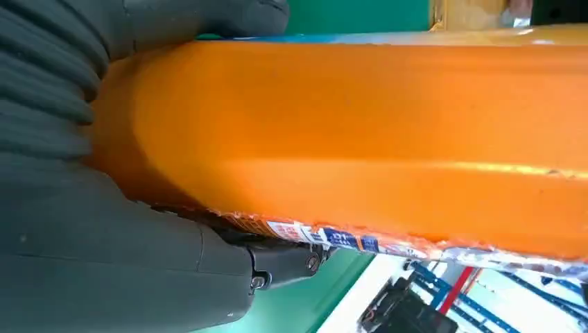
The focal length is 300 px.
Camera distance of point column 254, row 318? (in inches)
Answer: 17.7 inches.
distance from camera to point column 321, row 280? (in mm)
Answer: 566 millimeters.
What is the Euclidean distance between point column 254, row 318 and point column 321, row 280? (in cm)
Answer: 16.1 centimeters.
